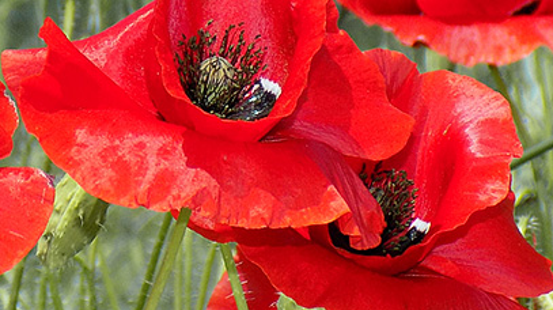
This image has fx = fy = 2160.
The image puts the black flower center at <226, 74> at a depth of 0.37 m.
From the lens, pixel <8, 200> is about 0.34 m away.
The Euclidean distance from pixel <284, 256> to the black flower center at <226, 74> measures 0.04 m.
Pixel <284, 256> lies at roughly 0.34 m from the camera.
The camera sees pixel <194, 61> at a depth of 0.37 m.
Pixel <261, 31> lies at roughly 0.37 m from the camera.
